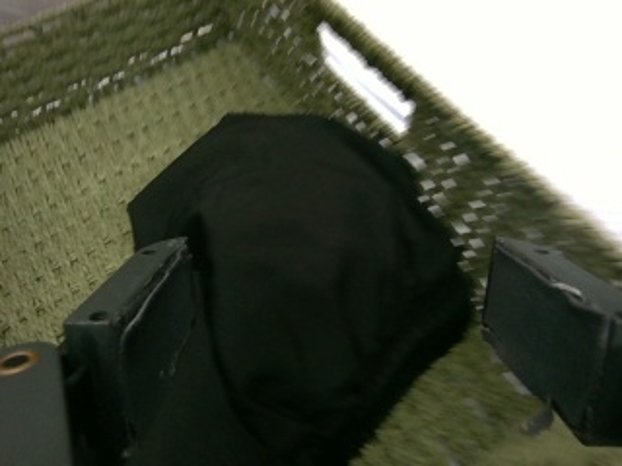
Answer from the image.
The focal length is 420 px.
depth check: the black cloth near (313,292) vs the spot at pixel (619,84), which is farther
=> spot at pixel (619,84)
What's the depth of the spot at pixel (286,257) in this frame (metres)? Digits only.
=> 0.184
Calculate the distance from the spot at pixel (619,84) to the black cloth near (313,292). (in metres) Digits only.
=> 0.325
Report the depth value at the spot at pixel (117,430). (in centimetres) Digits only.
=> 6.9
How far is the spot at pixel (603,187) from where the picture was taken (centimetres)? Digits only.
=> 28.9
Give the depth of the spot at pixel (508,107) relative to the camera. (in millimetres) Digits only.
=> 330
